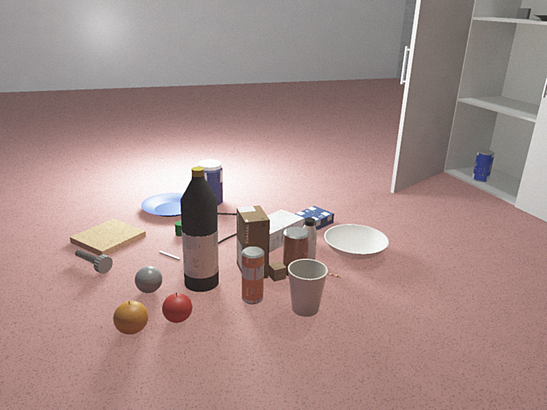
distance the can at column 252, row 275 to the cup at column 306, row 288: 0.13m
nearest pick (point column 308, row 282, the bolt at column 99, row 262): point column 308, row 282
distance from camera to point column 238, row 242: 1.27m
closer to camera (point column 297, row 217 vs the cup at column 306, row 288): the cup at column 306, row 288
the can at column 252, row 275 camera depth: 1.12m
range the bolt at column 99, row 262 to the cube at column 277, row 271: 0.46m
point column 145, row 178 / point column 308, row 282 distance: 1.07m
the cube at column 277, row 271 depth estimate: 1.24m
